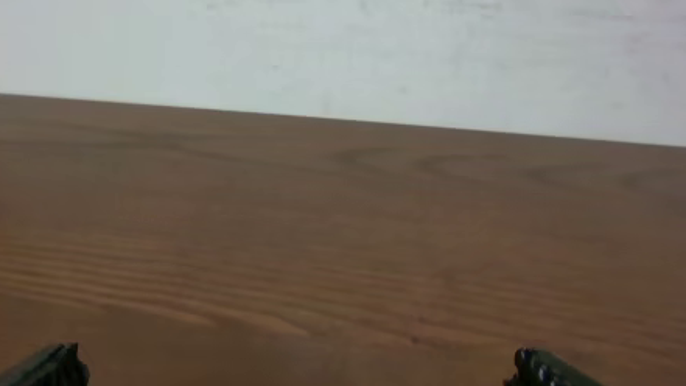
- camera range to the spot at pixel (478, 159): 0.552 metres.
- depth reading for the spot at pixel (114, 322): 0.314 metres.
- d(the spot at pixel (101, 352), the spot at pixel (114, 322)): 0.024 metres.
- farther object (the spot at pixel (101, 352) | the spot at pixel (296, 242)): The spot at pixel (296, 242).
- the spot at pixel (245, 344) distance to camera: 0.309 metres.
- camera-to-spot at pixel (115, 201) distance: 0.433 metres.
